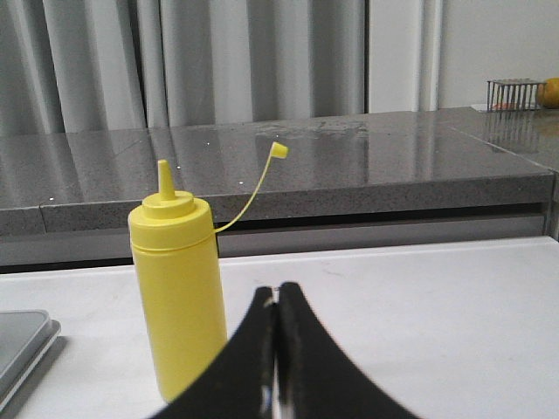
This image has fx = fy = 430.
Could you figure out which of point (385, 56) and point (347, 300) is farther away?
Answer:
point (385, 56)
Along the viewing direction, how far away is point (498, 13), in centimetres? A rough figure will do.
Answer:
111 centimetres
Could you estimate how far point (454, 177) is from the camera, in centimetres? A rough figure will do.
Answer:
59 centimetres
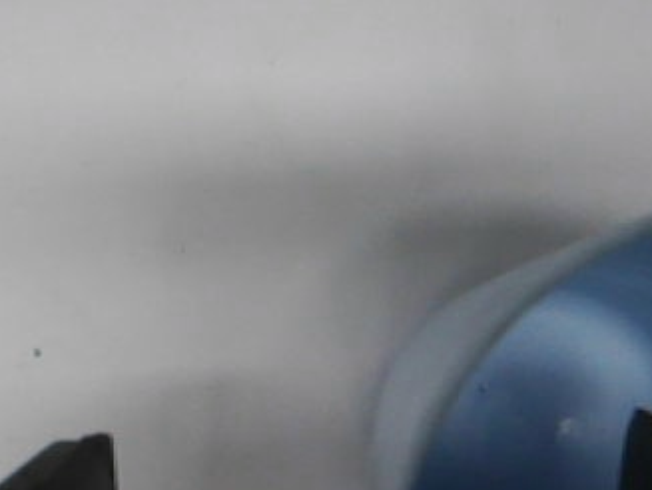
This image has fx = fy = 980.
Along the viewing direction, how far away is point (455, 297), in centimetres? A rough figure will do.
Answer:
17 centimetres
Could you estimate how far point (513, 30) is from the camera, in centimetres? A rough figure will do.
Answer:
17 centimetres
